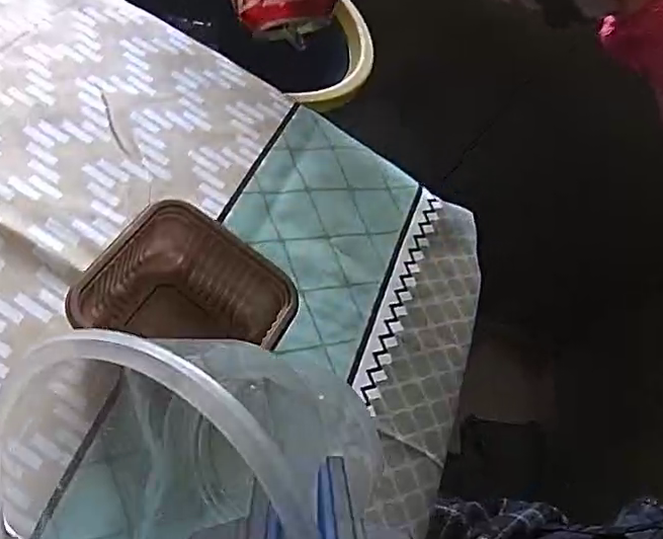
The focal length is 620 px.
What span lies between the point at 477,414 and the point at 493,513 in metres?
0.815

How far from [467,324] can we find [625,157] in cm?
69.4

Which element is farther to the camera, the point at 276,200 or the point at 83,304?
the point at 276,200

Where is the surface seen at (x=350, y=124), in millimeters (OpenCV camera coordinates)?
(31, -225, 948)

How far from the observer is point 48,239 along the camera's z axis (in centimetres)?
22.9

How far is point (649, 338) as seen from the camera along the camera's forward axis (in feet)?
3.495

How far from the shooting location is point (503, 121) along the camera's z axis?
2.879 ft

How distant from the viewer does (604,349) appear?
3.893ft

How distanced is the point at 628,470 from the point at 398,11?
0.837m

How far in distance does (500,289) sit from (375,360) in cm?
94.6

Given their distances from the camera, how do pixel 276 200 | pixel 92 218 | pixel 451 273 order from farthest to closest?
pixel 451 273 → pixel 276 200 → pixel 92 218

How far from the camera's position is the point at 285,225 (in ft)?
0.957

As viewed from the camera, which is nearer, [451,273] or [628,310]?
[451,273]

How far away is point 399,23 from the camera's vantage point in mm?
792

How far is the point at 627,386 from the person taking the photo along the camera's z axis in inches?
42.24

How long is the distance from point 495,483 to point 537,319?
340mm

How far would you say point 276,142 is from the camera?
1.041 feet

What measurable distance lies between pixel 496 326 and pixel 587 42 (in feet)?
2.206

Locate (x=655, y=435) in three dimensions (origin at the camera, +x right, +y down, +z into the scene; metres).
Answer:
(0.565, 0.273, 0.948)

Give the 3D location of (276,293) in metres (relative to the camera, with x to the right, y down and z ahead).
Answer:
(-0.020, 0.009, 0.234)

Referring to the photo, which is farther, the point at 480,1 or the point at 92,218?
the point at 480,1

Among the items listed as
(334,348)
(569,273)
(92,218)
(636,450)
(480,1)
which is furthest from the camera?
(569,273)

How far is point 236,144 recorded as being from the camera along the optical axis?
304 mm
